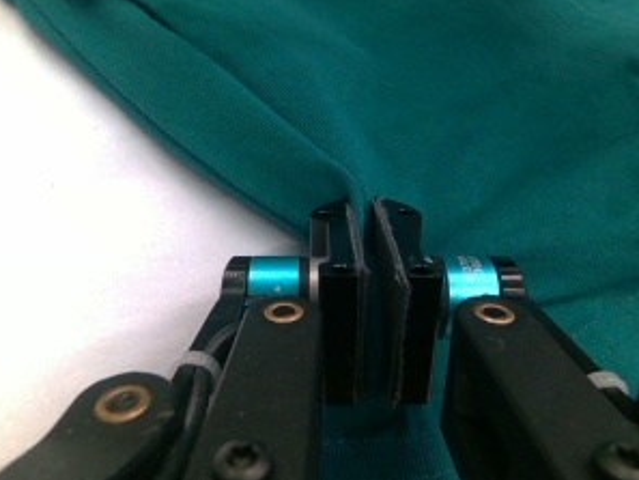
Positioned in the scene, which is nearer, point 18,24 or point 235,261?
point 235,261

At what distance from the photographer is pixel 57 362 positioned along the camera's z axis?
0.095m

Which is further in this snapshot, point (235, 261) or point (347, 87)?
point (347, 87)

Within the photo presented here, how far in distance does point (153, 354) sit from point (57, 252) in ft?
0.112

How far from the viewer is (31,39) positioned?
0.138m

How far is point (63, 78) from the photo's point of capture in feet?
0.428

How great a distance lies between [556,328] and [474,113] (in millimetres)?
91

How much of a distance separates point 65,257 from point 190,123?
4.2 centimetres

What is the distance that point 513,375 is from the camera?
6.1 cm

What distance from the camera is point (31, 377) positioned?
9.3 cm

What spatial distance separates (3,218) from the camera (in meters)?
0.110

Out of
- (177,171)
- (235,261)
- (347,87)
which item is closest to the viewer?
(235,261)

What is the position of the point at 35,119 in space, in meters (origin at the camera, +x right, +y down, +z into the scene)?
(-0.078, -0.033, 0.127)

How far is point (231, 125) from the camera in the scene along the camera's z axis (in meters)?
0.114

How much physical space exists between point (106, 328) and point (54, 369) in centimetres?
1.2

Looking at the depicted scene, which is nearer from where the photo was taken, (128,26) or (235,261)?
(235,261)

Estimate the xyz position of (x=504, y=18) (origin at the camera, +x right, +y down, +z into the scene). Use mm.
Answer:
(67, -81, 168)

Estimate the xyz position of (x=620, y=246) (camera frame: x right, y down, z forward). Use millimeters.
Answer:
(77, 2, 118)

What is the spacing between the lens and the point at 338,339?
3.40 inches

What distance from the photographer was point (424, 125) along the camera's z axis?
5.43 inches

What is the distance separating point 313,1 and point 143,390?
146mm

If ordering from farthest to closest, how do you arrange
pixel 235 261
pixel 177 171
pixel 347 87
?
pixel 347 87 > pixel 177 171 > pixel 235 261

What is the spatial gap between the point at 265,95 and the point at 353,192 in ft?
0.128
